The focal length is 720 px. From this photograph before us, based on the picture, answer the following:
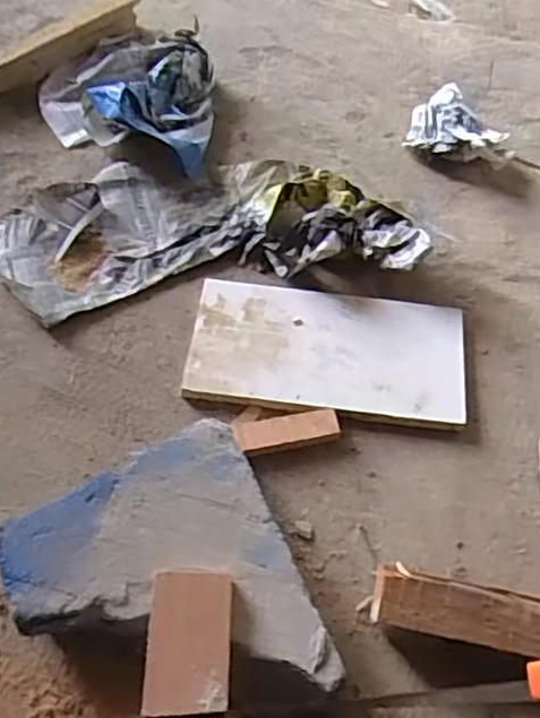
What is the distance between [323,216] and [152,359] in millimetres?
226

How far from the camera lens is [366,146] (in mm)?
887

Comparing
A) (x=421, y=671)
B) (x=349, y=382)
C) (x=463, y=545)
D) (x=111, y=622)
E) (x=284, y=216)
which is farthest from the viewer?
(x=284, y=216)

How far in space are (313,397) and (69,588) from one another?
0.277m

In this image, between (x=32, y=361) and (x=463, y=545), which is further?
(x=32, y=361)

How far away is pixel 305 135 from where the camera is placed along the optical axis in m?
0.889

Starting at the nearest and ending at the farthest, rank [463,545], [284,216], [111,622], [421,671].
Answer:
[111,622]
[421,671]
[463,545]
[284,216]

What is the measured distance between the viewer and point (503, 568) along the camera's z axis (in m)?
0.620

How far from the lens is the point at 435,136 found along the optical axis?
856mm

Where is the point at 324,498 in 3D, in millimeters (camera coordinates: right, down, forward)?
(50, 127, 648)

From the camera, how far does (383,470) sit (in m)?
0.663

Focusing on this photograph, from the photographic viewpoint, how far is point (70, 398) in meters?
0.686

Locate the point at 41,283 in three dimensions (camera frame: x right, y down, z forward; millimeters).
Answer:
(-233, -77, 741)

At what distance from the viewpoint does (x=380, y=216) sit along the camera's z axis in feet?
2.487

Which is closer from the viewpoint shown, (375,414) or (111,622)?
(111,622)

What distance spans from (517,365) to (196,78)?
0.507 metres

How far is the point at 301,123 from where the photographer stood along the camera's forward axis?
898mm

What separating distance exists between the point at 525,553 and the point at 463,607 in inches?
4.44

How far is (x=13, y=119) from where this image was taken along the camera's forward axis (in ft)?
2.856

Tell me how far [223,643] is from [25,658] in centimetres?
17.7

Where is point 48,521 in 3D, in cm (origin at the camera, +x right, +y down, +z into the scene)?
(-16.8, 12.4, 54.6)

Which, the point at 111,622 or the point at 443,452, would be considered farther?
the point at 443,452

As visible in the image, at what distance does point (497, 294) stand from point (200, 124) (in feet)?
1.291
